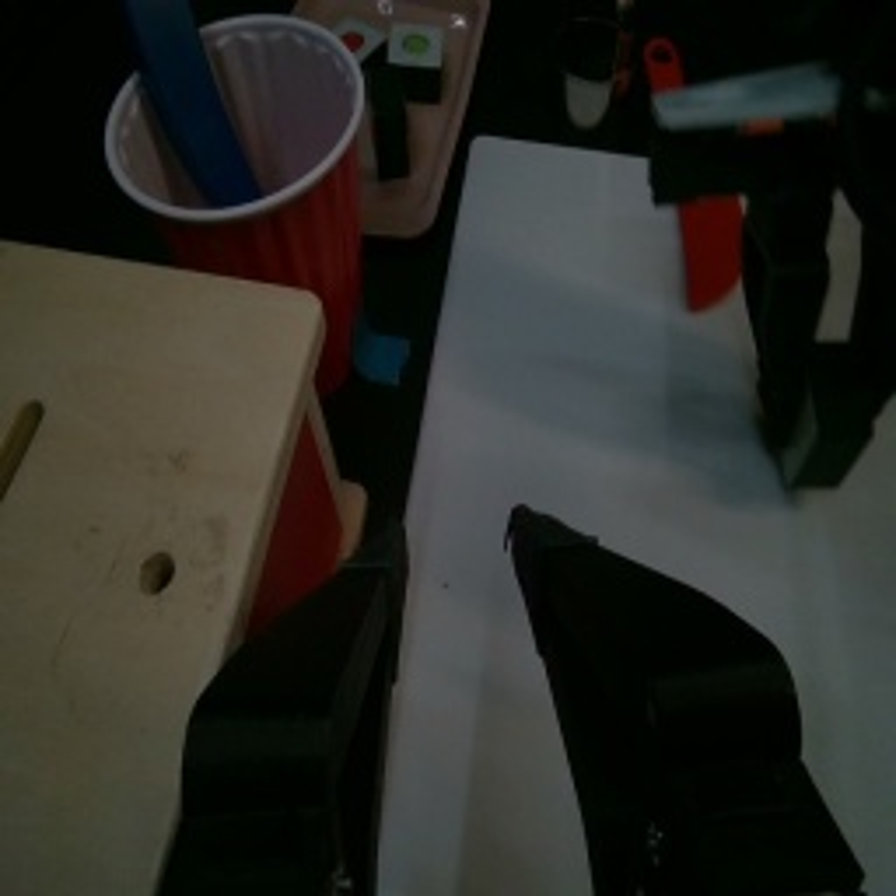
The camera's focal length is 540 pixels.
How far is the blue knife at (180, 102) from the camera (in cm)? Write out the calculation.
Real span ≈ 2.4 cm
Opposite edges: (156, 112), (215, 90)
Span in pixels = sqrt((215 - 156)^2 + (112 - 90)^2) = 63 px
Depth = focal length * real span / span in pixels = 540 * 2.4 / 63 = 20.6 cm
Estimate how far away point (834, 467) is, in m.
0.22
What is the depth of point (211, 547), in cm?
13.2
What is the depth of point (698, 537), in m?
0.24
